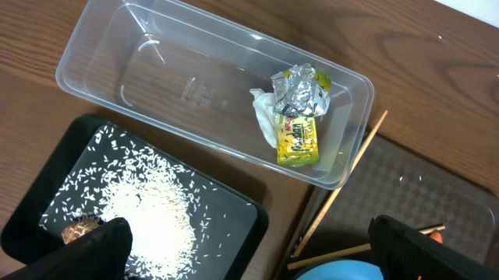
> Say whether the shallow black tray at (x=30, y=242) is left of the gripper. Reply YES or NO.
YES.
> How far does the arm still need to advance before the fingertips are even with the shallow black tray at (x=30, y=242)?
15.4 centimetres in the pointing direction.
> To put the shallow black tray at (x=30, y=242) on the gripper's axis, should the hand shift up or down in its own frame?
Shift down.
